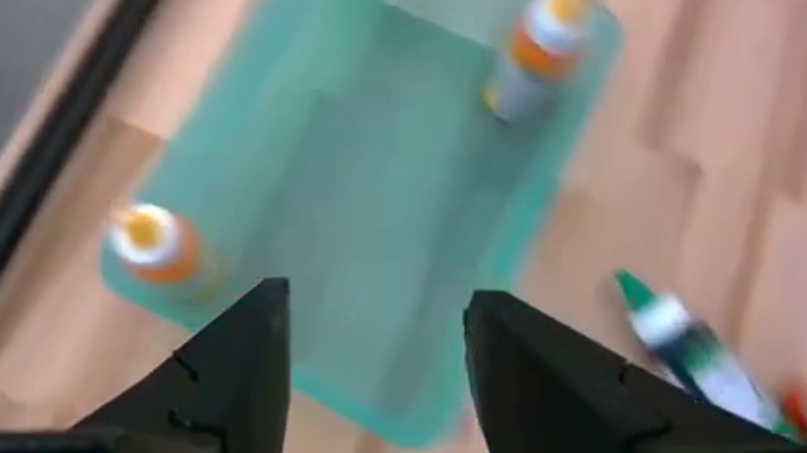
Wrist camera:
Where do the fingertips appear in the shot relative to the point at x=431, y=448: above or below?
Above.
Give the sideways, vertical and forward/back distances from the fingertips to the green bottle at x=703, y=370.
Right: 178 mm, down: 132 mm and forward: 169 mm.
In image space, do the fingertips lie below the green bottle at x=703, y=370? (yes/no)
No.
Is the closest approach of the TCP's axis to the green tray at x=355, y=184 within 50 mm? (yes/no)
No.
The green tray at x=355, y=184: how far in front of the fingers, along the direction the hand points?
262 mm.
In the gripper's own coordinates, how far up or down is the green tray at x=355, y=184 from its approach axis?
Down: 66 mm.
